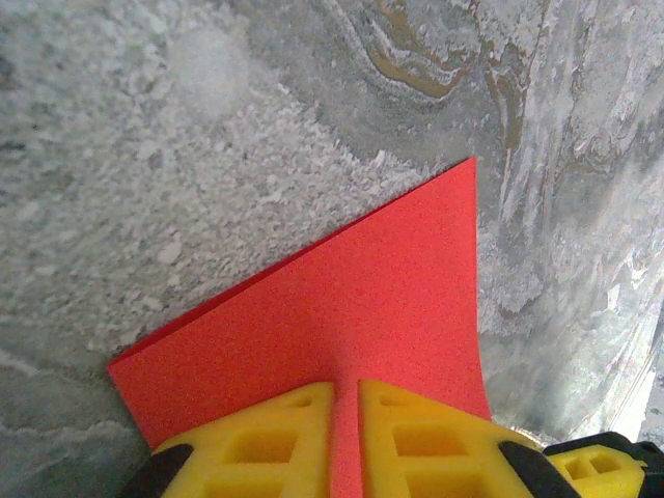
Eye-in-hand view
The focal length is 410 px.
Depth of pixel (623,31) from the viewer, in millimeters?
About 167 mm.

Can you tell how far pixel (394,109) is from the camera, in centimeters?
About 8.6 cm.

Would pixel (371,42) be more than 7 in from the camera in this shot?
Nope.

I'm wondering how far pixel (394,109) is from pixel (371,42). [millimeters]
About 14 mm.

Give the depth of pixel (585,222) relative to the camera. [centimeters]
About 19.5 cm.

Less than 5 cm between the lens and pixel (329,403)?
Nope.

